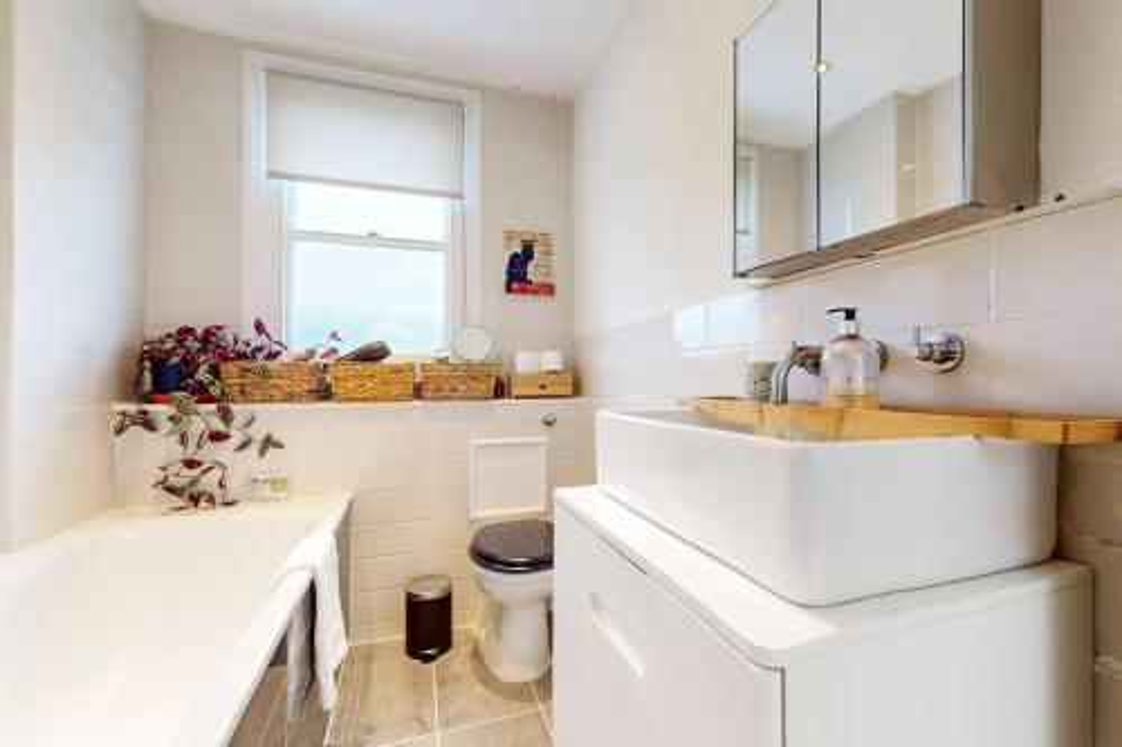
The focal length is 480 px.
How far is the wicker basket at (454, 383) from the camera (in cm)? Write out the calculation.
Edges: (418, 381), (498, 381)
Real span ≈ 35.1 cm
Apparent span = 498 - 418 = 80 px
Depth = focal length * real span / apparent span = 480 * 35.1 / 80 = 210.6 cm
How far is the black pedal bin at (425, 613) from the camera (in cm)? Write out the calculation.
Edges: (428, 574), (428, 663)
Real span ≈ 34.5 cm
Apparent span = 663 - 574 = 89 px
Depth = focal length * real span / apparent span = 480 * 34.5 / 89 = 186.1 cm
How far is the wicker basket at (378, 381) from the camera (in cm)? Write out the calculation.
Edges: (329, 380), (415, 380)
Real span ≈ 35.8 cm
Apparent span = 415 - 329 = 86 px
Depth = focal length * real span / apparent span = 480 * 35.8 / 86 = 199.8 cm
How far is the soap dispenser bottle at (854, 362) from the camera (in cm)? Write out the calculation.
Edges: (852, 307), (849, 407)
Real span ≈ 16.7 cm
Apparent span = sqrt((852 - 849)^2 + (407 - 307)^2) = 100 px
Depth = focal length * real span / apparent span = 480 * 16.7 / 100 = 80.2 cm
